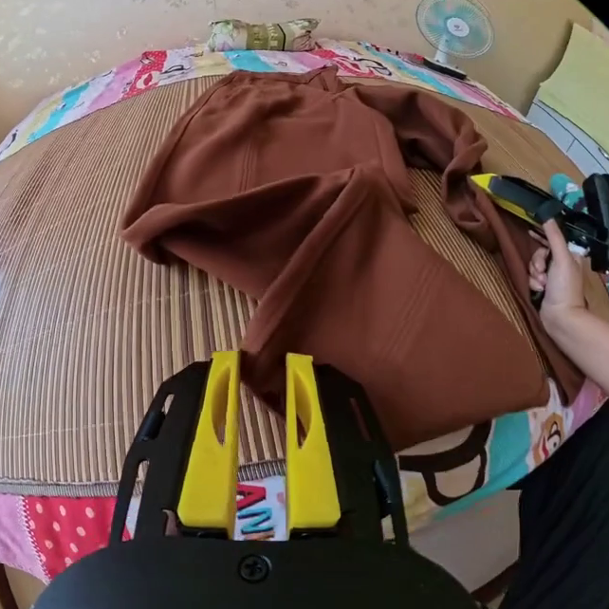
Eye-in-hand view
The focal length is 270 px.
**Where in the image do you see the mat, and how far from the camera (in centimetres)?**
<64, 294>, 19.0 cm

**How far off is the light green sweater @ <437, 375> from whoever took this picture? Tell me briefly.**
I don't see the light green sweater anywhere in the frame.

